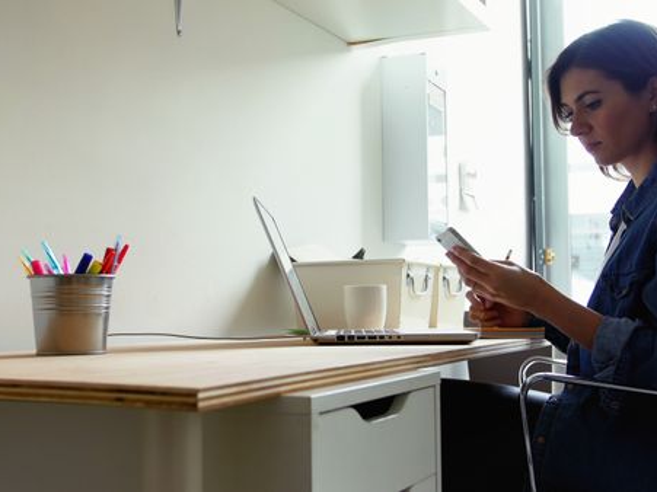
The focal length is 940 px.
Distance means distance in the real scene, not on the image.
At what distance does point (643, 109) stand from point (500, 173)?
2.19 metres

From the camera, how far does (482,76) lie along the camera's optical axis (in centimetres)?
353

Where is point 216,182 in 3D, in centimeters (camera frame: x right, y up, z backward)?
(-22, 12, -184)

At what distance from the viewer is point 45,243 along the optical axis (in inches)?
53.4

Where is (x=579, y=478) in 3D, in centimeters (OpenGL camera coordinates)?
(36, -33, -136)

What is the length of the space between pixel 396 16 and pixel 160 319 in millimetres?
1021

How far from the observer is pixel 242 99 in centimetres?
194

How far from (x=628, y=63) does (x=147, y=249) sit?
85 centimetres

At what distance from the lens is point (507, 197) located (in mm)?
3766

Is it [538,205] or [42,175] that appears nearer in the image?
[42,175]

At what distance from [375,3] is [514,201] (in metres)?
1.89

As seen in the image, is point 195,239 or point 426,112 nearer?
point 195,239

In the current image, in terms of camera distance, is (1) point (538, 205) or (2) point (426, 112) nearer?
(2) point (426, 112)

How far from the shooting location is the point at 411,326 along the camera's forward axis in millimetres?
2013

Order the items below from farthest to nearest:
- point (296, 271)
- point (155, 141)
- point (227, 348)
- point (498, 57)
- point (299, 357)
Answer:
point (498, 57), point (296, 271), point (155, 141), point (227, 348), point (299, 357)

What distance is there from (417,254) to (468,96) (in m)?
0.77

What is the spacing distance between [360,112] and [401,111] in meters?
0.15

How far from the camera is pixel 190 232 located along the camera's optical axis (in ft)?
5.75

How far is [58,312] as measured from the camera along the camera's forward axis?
1.21 metres

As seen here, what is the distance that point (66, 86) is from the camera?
1463 mm

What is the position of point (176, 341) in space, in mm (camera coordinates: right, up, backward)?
(-270, -170, -1668)

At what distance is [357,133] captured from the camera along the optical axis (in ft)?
8.15

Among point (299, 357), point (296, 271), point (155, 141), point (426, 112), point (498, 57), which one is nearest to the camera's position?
point (299, 357)
